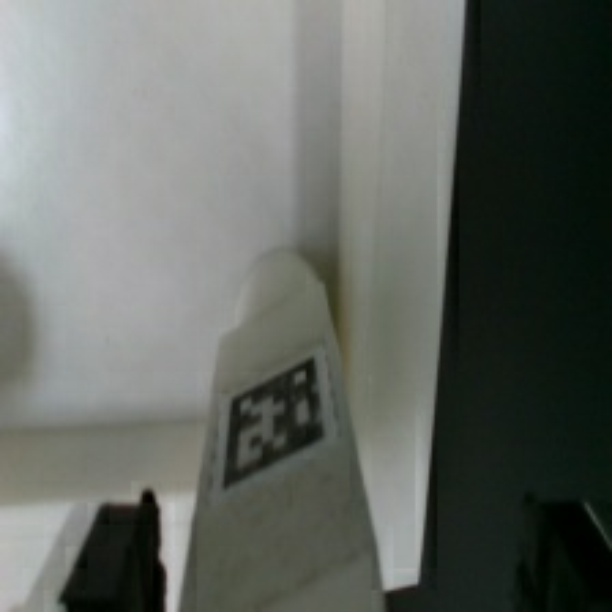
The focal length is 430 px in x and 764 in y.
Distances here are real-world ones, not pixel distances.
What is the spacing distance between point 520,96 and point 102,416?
15.2 centimetres

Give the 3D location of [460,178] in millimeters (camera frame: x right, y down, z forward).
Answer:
(51, -23, 147)

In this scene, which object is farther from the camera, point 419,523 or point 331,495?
point 419,523

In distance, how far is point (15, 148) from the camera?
12.6cm

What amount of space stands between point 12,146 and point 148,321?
0.155 feet

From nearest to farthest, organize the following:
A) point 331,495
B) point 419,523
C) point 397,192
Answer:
point 331,495 < point 397,192 < point 419,523

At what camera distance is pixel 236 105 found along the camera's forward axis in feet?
0.43

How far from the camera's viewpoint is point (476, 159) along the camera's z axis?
0.479ft

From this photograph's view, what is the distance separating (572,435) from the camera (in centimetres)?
17.4

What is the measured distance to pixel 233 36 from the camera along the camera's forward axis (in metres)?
0.13

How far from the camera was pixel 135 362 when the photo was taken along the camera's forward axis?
143 millimetres

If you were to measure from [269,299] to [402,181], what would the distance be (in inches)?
1.70

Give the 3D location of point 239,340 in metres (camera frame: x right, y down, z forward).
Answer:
(-0.019, 0.006, 0.118)

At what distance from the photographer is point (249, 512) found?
79 mm

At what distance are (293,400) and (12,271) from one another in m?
0.10

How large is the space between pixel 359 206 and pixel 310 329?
0.02m

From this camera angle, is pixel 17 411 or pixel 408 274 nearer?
pixel 408 274

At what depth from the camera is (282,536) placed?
0.07 metres

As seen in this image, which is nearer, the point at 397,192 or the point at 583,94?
the point at 397,192

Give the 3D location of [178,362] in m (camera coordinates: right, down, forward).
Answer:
(-0.044, 0.011, 0.145)

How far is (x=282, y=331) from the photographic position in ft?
0.37

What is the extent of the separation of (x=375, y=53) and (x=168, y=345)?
84mm

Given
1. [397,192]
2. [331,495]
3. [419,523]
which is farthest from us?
[419,523]
